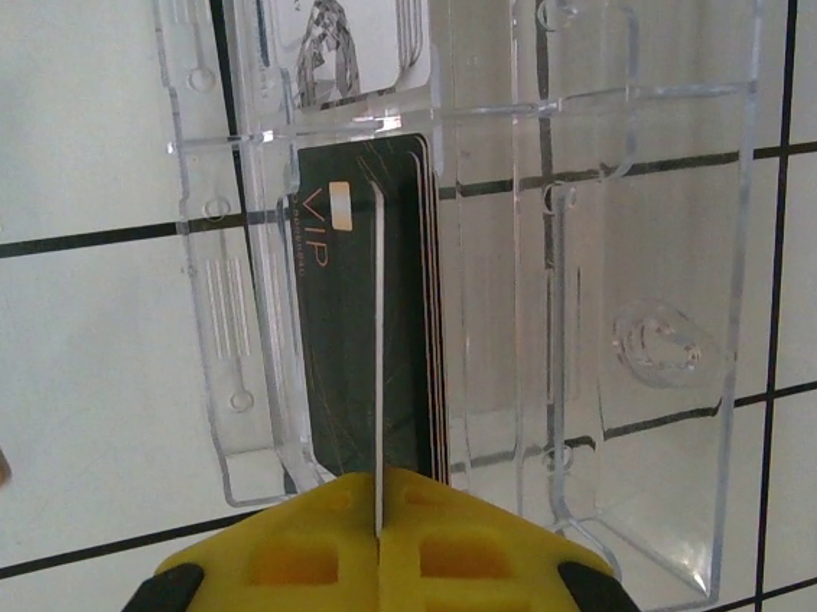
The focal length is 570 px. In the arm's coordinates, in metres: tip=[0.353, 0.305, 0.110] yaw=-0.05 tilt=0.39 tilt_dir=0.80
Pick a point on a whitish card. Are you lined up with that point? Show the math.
Whitish card: pixel (334, 26)
Going straight down, the gripper lands at: (317, 398)
Gap right in the picture ≈ 0.004 m
Gap up in the picture ≈ 0.083 m
Picture right, in the arm's axes = (cos(yaw), sin(yaw)) = (cos(-0.05), sin(-0.05)) = (0.999, -0.050)
Picture up, in the arm's axes = (-sin(yaw), cos(yaw)) = (0.050, 0.999)
Move = gap right · picture right + gap up · picture up = 0.004 · (0.999, -0.050) + 0.083 · (0.050, 0.999) = (0.008, 0.083) m
Target = tip + move = (0.353, 0.305) + (0.008, 0.083) = (0.361, 0.388) m
Length of the move = √(0.008² + 0.083²) = 0.083 m
Lined up (within 0.02 m)? 0.083 ≥ 0.02, so no
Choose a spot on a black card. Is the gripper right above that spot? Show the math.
Black card: pixel (334, 373)
Going straight down, the gripper lands at: (317, 398)
Gap right in the picture ≈ 0.004 m
Gap up in the picture ≈ 0.007 m
Picture right, in the arm's axes = (cos(yaw), sin(yaw)) = (cos(-0.05), sin(-0.05)) = (0.999, -0.050)
Picture up, in the arm's axes = (-sin(yaw), cos(yaw)) = (0.050, 0.999)
Move = gap right · picture right + gap up · picture up = 0.004 · (0.999, -0.050) + 0.007 · (0.050, 0.999) = (0.004, 0.007) m
Target = tip + move = (0.353, 0.305) + (0.004, 0.007) = (0.357, 0.312) m
Length of the move = √(0.004² + 0.007²) = 0.008 m
Lined up (within 0.02 m)? 0.008 < 0.02, so yes
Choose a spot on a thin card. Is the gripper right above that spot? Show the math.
Thin card: pixel (376, 344)
Going straight down, the gripper lands at: (317, 398)
Gap right in the picture ≈ 0.010 m
Gap up in the picture ≈ 0.018 m
Picture right, in the arm's axes = (cos(yaw), sin(yaw)) = (cos(-0.05), sin(-0.05)) = (0.999, -0.050)
Picture up, in the arm's axes = (-sin(yaw), cos(yaw)) = (0.050, 0.999)
Move = gap right · picture right + gap up · picture up = 0.010 · (0.999, -0.050) + 0.018 · (0.050, 0.999) = (0.011, 0.017) m
Target = tip + move = (0.353, 0.305) + (0.011, 0.017) = (0.364, 0.322) m
Length of the move = √(0.011² + 0.017²) = 0.02025 m
Lined up (within 0.02 m)? 0.02025 ≥ 0.02, so no
